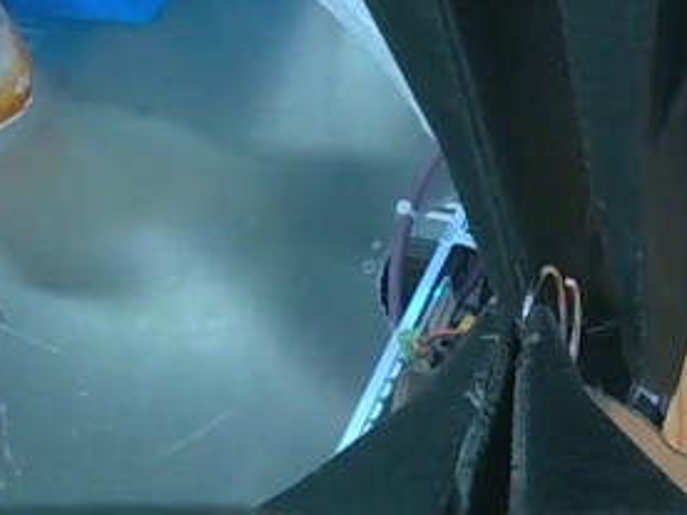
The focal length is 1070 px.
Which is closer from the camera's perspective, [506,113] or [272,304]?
[506,113]

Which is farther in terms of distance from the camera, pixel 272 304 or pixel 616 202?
pixel 272 304

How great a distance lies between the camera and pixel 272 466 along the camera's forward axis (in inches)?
19.23

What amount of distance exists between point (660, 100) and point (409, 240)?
1.313 feet

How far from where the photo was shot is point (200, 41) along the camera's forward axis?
2.271 feet

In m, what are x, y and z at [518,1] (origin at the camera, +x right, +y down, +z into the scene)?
(0.025, -0.036, 0.148)

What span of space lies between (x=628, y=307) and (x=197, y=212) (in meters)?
0.474

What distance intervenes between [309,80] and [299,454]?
24.3cm

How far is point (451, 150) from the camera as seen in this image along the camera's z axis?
151 millimetres

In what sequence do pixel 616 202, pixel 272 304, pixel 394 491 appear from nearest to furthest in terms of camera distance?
pixel 394 491 → pixel 616 202 → pixel 272 304

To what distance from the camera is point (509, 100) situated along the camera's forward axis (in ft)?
0.485

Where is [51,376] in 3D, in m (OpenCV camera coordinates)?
(-0.137, 0.057, 0.563)

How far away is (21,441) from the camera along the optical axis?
54.4 cm

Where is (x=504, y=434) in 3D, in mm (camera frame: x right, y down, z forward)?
(15, 16, 100)

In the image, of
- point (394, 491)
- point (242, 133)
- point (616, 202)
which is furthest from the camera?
point (242, 133)

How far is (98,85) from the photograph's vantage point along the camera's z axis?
0.696 metres

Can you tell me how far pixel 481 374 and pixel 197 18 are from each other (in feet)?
2.052

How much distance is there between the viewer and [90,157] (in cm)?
65.6

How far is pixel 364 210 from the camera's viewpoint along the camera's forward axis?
56.4 centimetres

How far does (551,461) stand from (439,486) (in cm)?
1.0

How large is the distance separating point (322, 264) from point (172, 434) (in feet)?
0.347

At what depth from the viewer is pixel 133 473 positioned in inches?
20.12

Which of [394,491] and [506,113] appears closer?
[394,491]
